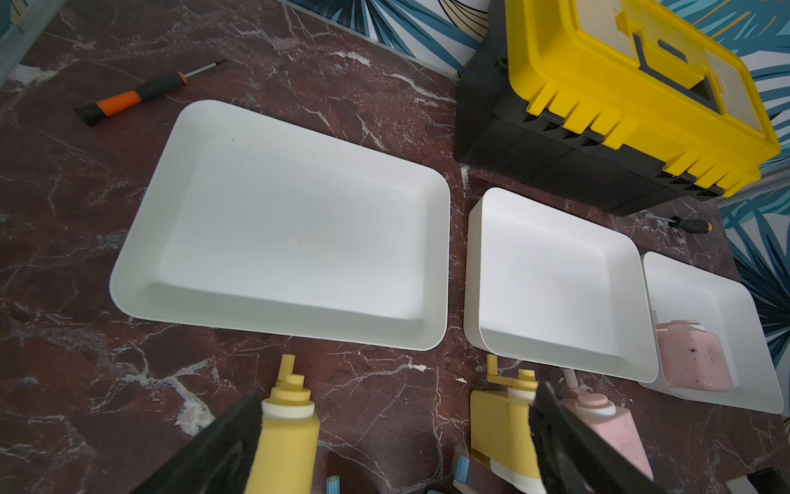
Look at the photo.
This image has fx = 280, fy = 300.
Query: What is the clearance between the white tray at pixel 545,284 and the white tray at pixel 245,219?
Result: 1.5 inches
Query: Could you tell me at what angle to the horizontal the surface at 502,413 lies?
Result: 89°
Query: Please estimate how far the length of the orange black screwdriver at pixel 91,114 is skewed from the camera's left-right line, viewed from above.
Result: 42°
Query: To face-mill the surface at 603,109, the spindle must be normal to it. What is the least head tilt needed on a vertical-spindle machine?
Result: 65°
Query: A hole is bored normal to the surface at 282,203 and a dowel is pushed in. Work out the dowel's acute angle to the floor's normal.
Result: 1°
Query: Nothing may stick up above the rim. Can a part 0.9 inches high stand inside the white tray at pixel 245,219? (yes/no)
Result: yes
